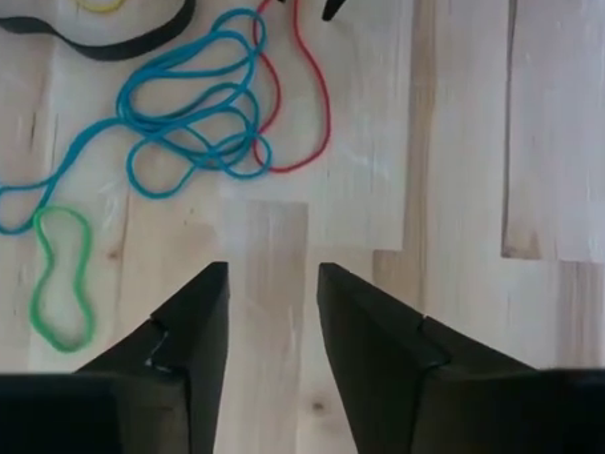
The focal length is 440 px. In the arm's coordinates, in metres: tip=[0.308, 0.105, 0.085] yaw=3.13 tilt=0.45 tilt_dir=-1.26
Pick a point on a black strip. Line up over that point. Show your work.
Black strip: pixel (23, 25)
Spot straight below the gripper: (294, 265)
Error right in the picture: about -0.137 m
Error up in the picture: about 0.120 m
Picture right, in the arm's axes = (cos(yaw), sin(yaw)) = (cos(3.13), sin(3.13)) = (-1.000, 0.012)
Picture up, in the arm's axes = (-sin(yaw), cos(yaw)) = (-0.012, -1.000)
Move = error right * picture right + error up * picture up = -0.137 * (-1.000, 0.012) + 0.120 * (-0.012, -1.000) = (0.136, -0.122) m
Goal = tip + move = (0.308, 0.105) + (0.136, -0.122) = (0.444, -0.017) m
Length of the move = sqrt(0.136^2 + (-0.122)^2) = 0.183 m
Lined up before moving (within 0.02 m)? 0.183 >= 0.02, so no
